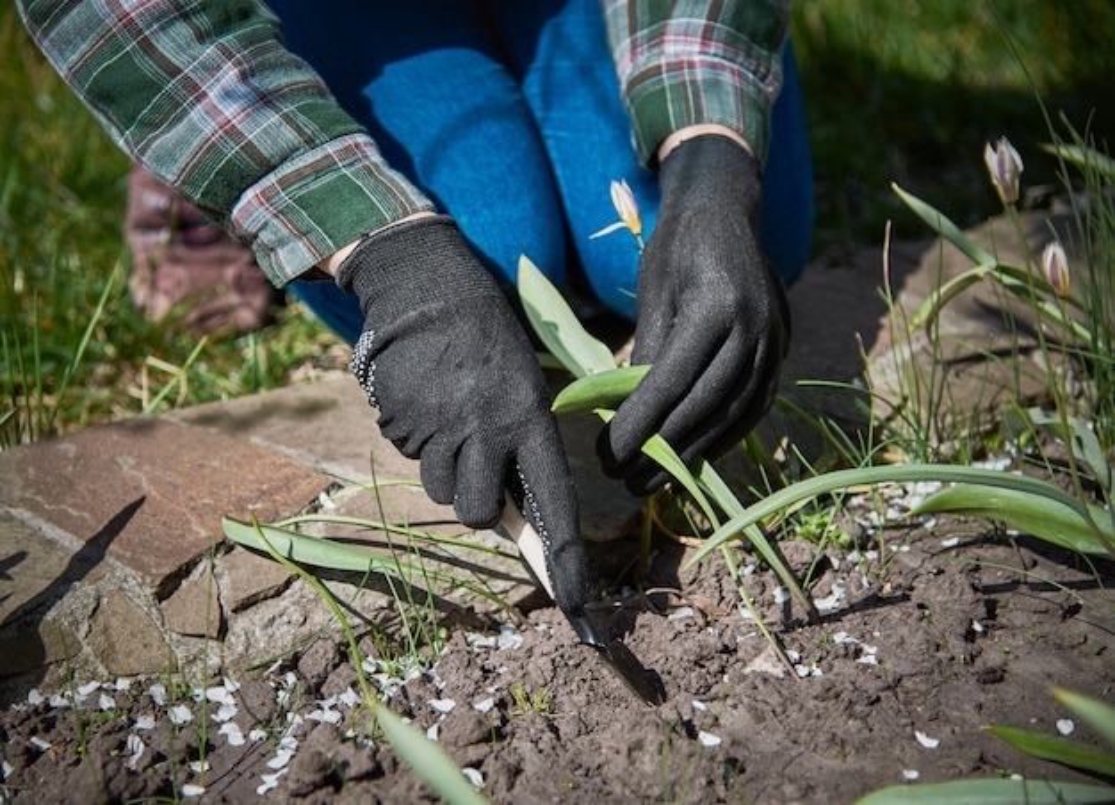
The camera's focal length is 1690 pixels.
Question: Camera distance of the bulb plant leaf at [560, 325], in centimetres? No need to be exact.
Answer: Approx. 92 centimetres

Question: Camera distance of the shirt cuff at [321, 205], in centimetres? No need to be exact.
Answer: Approx. 88 centimetres

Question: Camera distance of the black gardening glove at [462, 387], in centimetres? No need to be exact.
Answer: Approx. 84 centimetres

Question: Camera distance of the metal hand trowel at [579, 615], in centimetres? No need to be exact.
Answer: Approx. 85 centimetres

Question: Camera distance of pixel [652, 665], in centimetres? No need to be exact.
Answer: Approx. 87 centimetres

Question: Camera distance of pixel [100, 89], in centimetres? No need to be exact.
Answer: Approx. 90 centimetres

